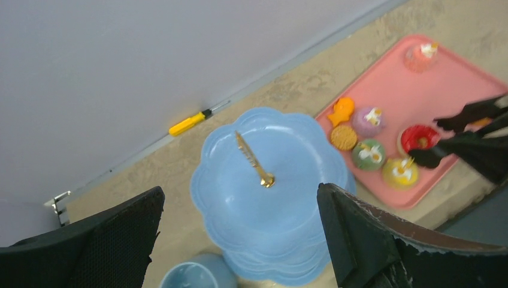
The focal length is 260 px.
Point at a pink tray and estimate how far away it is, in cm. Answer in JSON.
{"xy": [415, 97], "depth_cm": 47.9}
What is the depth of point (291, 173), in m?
0.27
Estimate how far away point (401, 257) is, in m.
0.07
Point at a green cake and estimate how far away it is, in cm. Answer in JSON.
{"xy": [369, 154], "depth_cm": 42.6}
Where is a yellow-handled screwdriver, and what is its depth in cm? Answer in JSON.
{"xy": [205, 114], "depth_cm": 55.7}
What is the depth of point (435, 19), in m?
0.53
